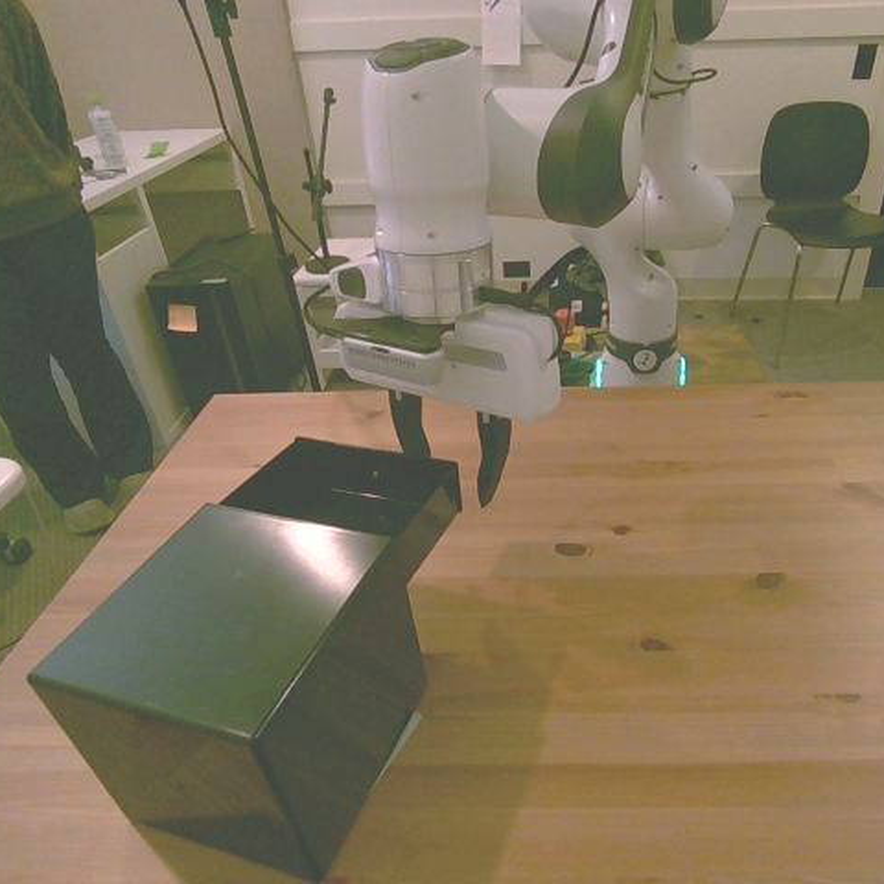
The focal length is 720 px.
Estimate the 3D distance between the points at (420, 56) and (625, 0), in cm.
23.3
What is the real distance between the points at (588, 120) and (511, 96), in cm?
7.3
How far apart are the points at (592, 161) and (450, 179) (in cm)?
10.1
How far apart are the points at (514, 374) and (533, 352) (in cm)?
2.4
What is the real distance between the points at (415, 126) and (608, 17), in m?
0.242
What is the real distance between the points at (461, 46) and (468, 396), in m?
0.237
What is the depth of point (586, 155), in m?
0.499
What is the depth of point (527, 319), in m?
0.516
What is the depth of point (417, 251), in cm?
49.5
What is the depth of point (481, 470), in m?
0.593
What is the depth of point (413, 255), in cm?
50.3
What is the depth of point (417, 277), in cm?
50.3
